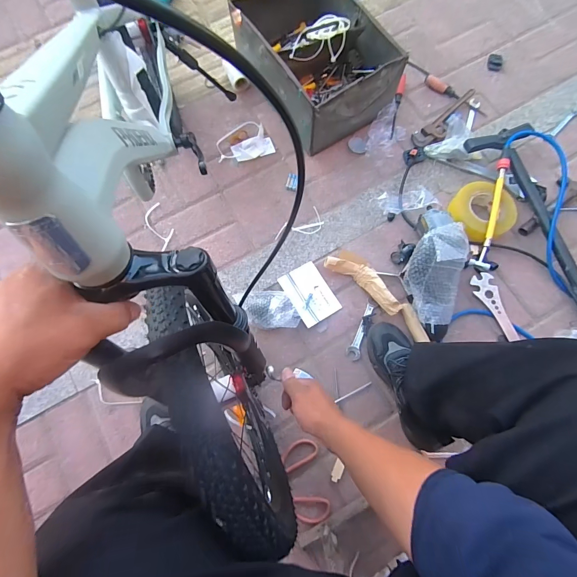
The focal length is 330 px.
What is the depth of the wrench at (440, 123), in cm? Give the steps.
Opposite edges: (411, 142), (475, 92)
True span parallel to the image plane ≈ 22.3 cm
Apparent span = √((475 - 411)² + (142 - 92)²) = 81 px
Depth = focal length × true span / apparent span = 330 × 22.3 / 81 = 90.9 cm
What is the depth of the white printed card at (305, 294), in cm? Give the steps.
Opposite edges: (294, 269), (326, 318)
True span parallel to the image plane ≈ 14.5 cm
Apparent span = √((326 - 294)² + (318 - 269)²) = 59 px
Depth = focal length × true span / apparent span = 330 × 14.5 / 59 = 81.1 cm
